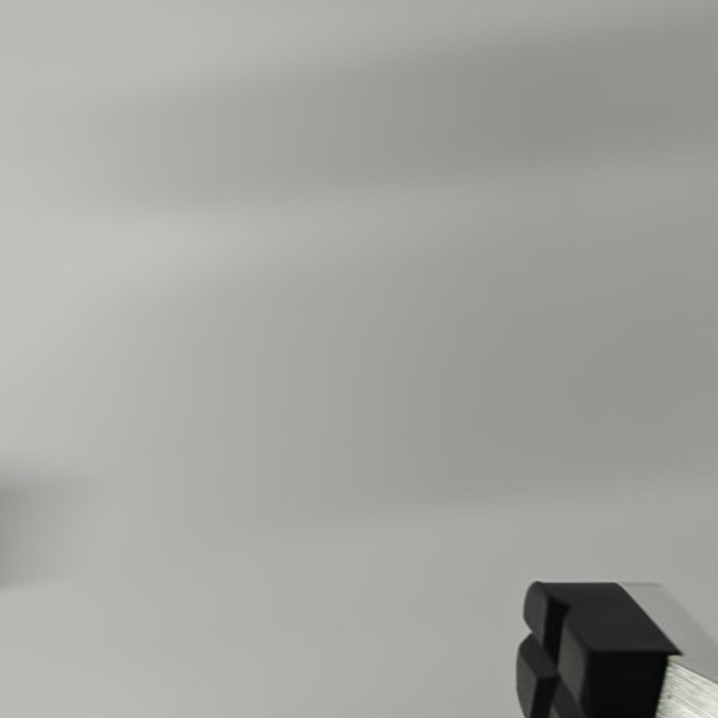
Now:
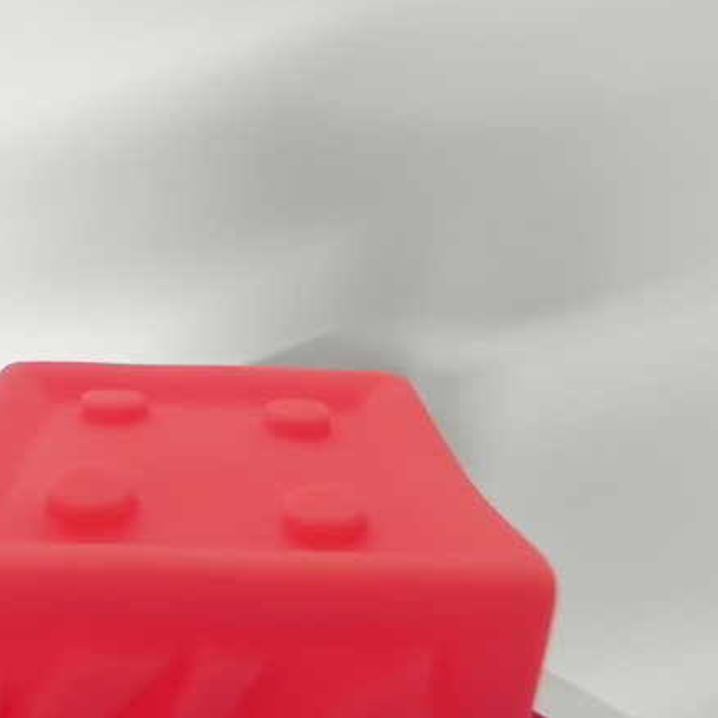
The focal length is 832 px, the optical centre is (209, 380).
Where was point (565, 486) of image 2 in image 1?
[55, 574]
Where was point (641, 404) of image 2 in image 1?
[97, 533]
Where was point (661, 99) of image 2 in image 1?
[103, 373]
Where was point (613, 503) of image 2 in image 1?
[83, 588]
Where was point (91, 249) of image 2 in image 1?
out of view
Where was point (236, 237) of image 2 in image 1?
out of view
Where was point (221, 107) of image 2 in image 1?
out of view
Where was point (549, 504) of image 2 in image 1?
[46, 584]
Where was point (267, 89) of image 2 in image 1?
out of view
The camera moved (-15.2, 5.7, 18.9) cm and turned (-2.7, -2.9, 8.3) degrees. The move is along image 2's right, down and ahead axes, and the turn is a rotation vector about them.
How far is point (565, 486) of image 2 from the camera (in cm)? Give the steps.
Match in image 1: (55, 574)
Lens distortion: small
Without the rotation = (55, 574) rotated by (2.7, 2.9, -8.3) degrees = (126, 549)
Parallax in x = 126 - 565 = -439 px
Pixels from centre = 126 - 209 = -83 px
Depth = (focal length × move right - pixels from centre × move ahead) / parallax = (832 × (-15.2) - (-83) × 18.9) / (-439) = (-12646.4 - (-1568.7)) / (-439) = -11077.7 / (-439) = 25.2 cm
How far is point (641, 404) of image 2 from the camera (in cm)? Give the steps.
Match in image 1: (97, 533)
Lens distortion: small
Without the rotation = (97, 533) rotated by (2.7, 2.9, -8.3) degrees = (160, 504)
Parallax in x = 160 - 641 = -481 px
Pixels from centre = 160 - 209 = -49 px
Depth = (focal length × move right - pixels from centre × move ahead) / parallax = (832 × (-15.2) - (-49) × 18.9) / (-481) = (-12646.4 - (-926.1)) / (-481) = -11720.3 / (-481) = 24.4 cm
